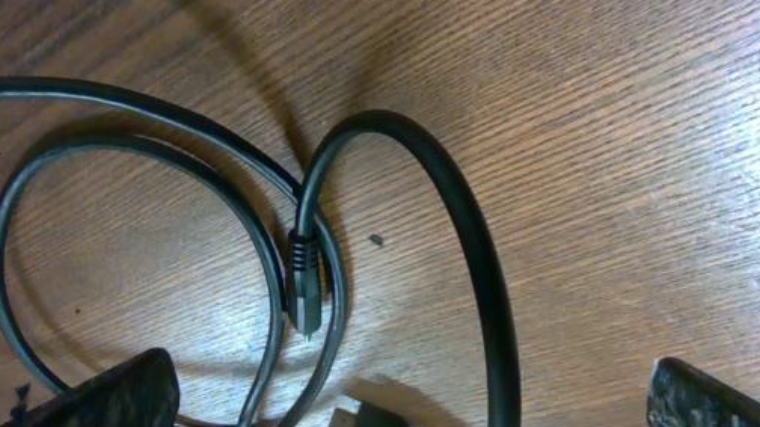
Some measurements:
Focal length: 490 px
Question: In the photo, does the small plug at (305, 251) appear to the left of the hand? Write 1 for yes and 0 for no.
Answer: 1

Question: gripper pushed 10 centimetres where it points... still short of the small plug at (305, 251)? Write 1 for yes and 0 for no.
Answer: 0

